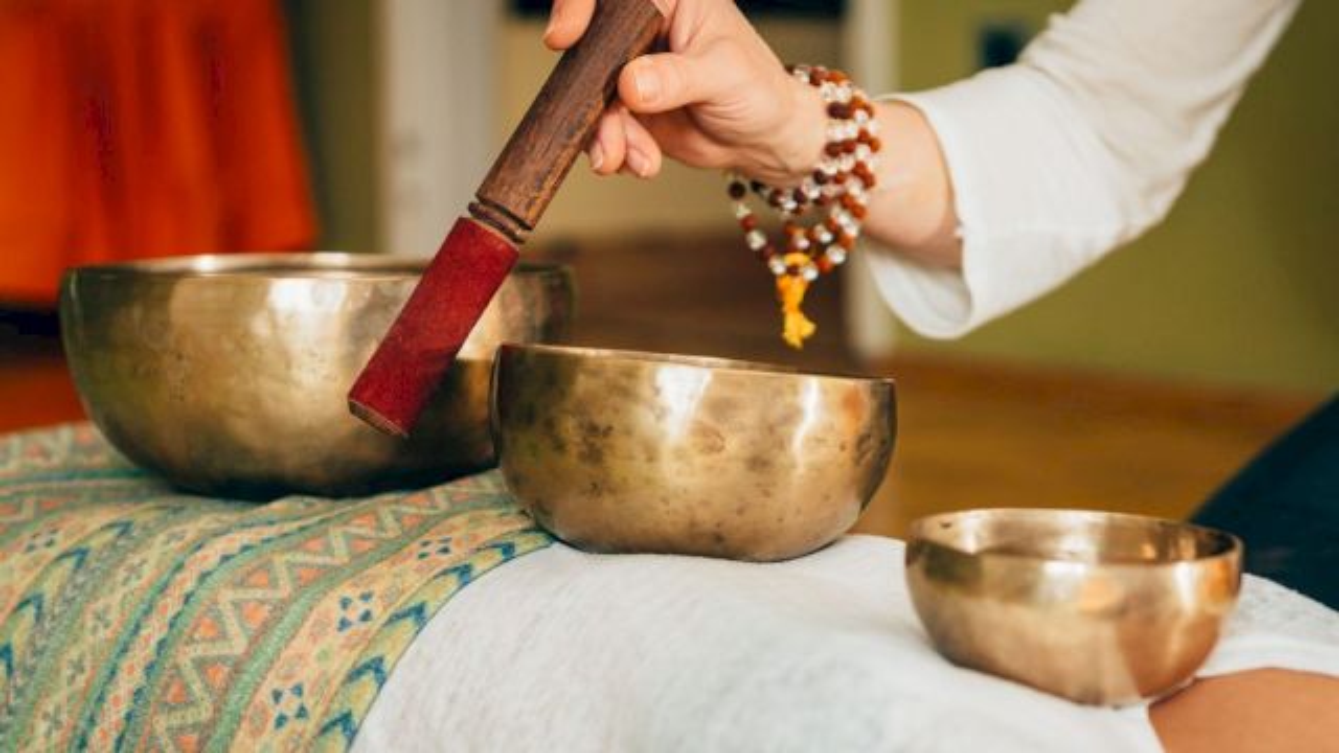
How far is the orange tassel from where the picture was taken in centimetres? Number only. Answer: 101.3
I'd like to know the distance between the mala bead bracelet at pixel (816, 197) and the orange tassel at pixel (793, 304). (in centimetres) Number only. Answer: 5.1
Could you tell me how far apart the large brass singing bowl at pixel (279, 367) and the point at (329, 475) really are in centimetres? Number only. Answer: 5.3
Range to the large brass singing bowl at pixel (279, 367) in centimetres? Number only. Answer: 92.8
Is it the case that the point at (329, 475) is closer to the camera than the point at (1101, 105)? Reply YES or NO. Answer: YES
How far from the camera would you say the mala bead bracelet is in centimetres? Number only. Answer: 103.4
